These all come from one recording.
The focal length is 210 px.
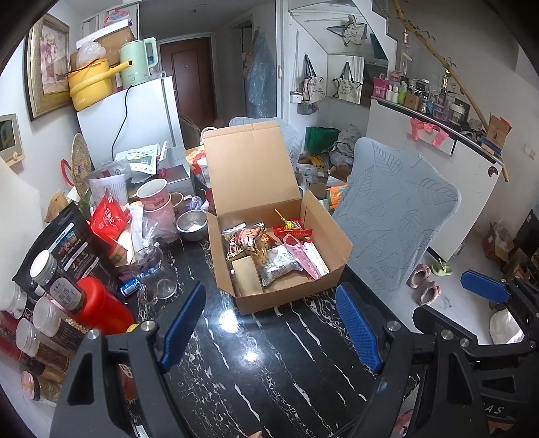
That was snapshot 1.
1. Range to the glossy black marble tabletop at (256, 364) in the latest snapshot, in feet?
1.1
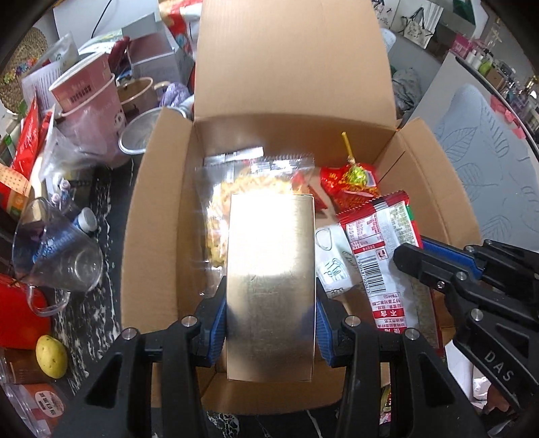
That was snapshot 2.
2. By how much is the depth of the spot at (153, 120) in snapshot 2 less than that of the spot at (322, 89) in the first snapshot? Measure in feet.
5.2
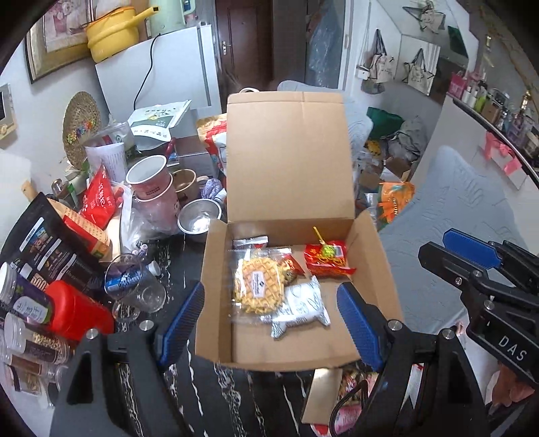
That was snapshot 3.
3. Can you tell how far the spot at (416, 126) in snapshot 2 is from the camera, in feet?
0.6
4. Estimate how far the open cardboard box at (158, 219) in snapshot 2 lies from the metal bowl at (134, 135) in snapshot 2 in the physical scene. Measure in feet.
0.7
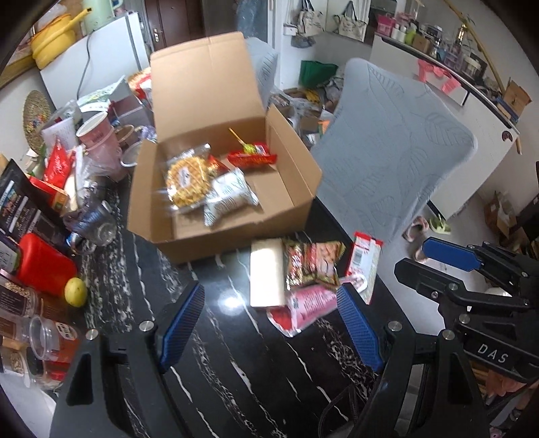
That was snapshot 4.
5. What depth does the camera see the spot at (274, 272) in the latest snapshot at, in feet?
0.9
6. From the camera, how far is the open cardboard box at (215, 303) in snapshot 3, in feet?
0.9
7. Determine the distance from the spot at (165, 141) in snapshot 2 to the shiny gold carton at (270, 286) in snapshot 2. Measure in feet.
0.4
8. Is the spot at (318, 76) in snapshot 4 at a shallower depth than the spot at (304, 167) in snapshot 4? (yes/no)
no
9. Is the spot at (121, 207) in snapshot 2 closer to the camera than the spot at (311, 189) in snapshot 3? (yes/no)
yes
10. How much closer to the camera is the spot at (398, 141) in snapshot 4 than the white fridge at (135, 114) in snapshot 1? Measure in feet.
0.9
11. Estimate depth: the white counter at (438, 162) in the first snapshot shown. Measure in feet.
3.4
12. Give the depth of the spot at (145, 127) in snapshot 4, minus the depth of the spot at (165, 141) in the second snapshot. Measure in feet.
1.0
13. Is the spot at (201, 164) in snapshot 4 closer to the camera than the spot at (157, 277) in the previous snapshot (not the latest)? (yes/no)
yes
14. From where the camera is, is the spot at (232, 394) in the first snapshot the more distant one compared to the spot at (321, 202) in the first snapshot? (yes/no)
no
